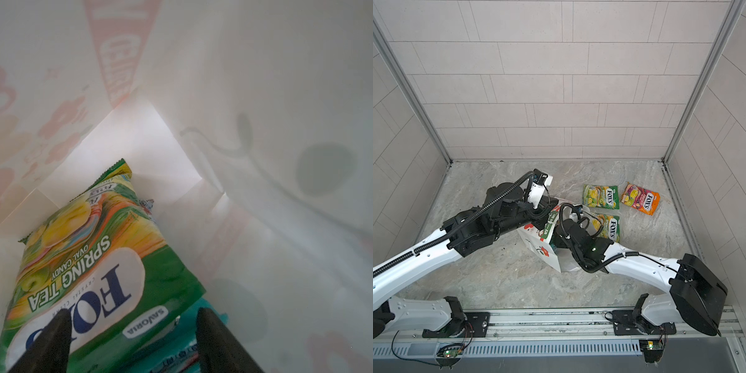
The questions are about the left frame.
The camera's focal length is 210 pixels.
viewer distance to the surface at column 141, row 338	4 inches
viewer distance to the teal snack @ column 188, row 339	4 inches
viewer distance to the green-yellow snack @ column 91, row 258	5 inches
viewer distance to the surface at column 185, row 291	4 inches
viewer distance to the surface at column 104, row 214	6 inches
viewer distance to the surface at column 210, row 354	3 inches
